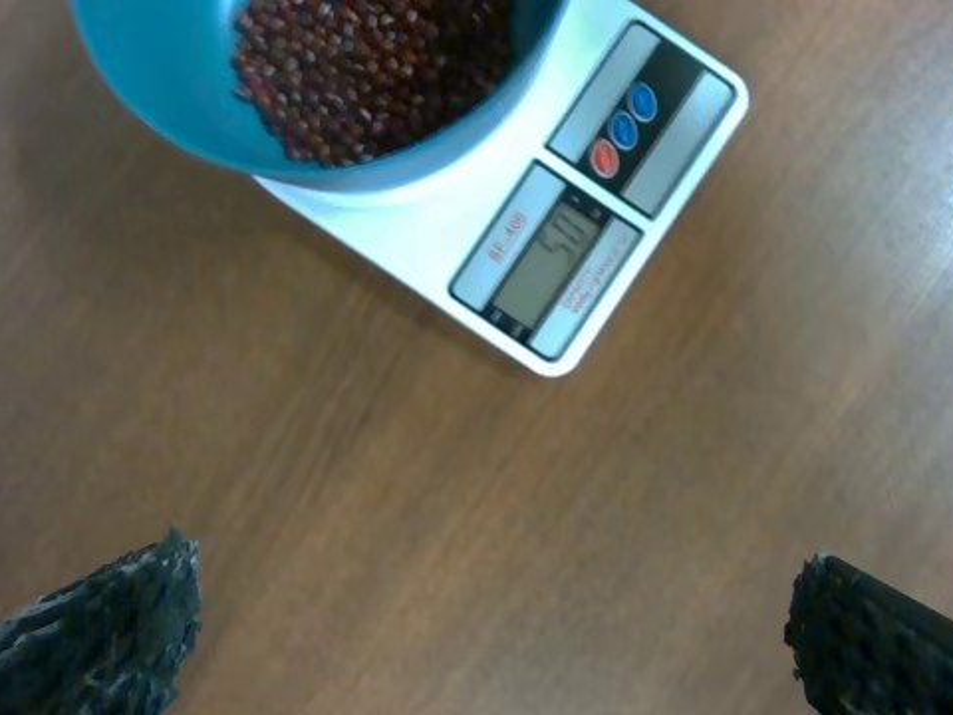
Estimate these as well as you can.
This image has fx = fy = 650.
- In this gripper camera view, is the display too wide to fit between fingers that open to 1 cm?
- Yes.
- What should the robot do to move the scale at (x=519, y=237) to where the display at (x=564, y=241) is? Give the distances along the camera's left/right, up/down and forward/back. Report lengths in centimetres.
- Right 1.9 cm; down 0.2 cm; forward 0.0 cm.
